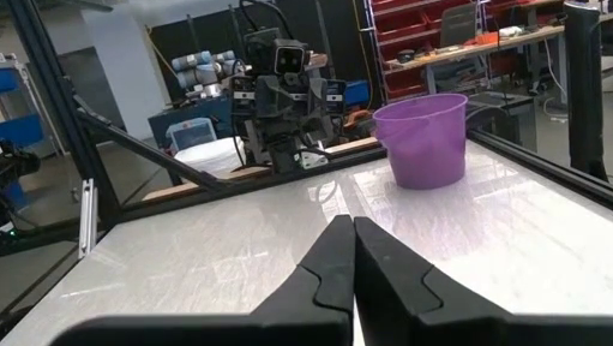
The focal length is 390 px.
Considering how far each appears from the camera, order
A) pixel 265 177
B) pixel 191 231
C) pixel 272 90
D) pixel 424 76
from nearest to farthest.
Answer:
pixel 272 90
pixel 191 231
pixel 265 177
pixel 424 76

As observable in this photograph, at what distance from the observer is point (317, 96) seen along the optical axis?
1.941 ft

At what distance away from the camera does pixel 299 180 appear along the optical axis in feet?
2.522

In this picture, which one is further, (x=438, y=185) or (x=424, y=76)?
(x=424, y=76)

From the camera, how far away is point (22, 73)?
393.9cm

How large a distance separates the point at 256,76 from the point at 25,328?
18.17 inches

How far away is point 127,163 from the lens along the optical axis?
4089mm

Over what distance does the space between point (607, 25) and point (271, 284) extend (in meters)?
3.945

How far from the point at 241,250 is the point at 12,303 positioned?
2.750 meters

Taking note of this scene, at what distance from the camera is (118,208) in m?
0.783

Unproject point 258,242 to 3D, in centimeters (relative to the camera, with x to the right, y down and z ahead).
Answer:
(-6.8, 9.8, 56.1)

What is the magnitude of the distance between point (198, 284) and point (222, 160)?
1956 mm

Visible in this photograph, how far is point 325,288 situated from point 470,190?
1.747ft

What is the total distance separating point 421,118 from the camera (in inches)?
20.87

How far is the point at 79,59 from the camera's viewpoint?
4518mm

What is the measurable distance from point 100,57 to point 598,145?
15.821ft

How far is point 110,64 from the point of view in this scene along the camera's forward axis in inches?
180.00

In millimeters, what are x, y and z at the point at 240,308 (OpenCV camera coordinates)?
(-70, 145, 422)

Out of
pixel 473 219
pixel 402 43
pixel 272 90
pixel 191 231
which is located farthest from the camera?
pixel 402 43

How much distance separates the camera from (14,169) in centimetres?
82.7

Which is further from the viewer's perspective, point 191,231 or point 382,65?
point 382,65

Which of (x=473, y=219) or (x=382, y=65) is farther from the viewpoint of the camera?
(x=382, y=65)

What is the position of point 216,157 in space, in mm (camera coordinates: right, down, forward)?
(-541, -91, 2373)
